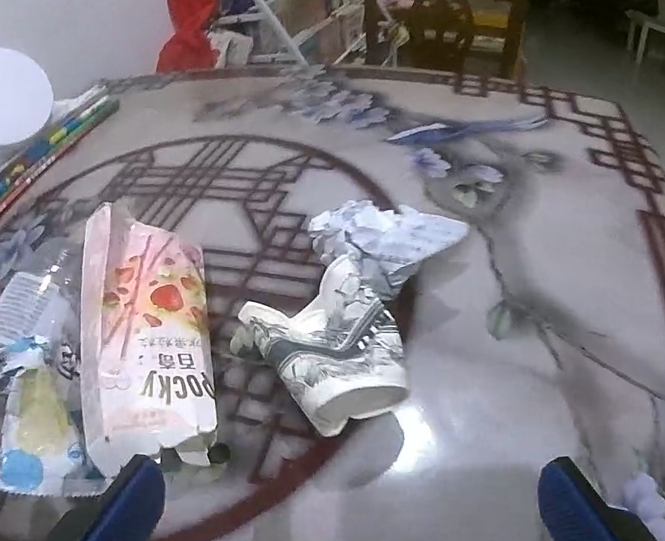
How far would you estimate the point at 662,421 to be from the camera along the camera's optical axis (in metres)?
0.20

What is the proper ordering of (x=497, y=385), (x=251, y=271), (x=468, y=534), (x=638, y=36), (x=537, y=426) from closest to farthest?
1. (x=468, y=534)
2. (x=537, y=426)
3. (x=497, y=385)
4. (x=251, y=271)
5. (x=638, y=36)

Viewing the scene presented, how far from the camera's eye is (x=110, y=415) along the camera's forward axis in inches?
7.28

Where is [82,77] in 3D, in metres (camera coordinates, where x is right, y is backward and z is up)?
(-0.478, -0.753, 0.387)

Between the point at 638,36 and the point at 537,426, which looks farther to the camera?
the point at 638,36

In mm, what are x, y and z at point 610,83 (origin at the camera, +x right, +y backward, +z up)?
(1902, -2673, 1381)

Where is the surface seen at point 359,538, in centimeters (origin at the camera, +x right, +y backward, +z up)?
(1.1, -18.2, -11.8)

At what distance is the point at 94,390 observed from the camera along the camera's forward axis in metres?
0.19

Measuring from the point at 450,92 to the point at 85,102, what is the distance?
18.72 inches

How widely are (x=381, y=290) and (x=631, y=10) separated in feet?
15.92

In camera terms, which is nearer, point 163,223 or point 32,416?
point 32,416

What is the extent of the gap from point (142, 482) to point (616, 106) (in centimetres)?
66.5

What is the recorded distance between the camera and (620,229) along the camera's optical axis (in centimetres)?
32.8

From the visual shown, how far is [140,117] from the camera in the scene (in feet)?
1.85

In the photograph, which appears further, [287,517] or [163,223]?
[163,223]

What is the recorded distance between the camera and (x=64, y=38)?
67.6 centimetres

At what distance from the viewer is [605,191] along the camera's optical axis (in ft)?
1.21

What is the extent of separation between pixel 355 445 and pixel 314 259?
14.0cm

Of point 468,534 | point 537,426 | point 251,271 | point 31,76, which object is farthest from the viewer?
point 31,76

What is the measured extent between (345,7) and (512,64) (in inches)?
28.56

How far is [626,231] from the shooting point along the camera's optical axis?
326 millimetres

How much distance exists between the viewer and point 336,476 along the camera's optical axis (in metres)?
0.21

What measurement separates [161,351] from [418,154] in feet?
0.97
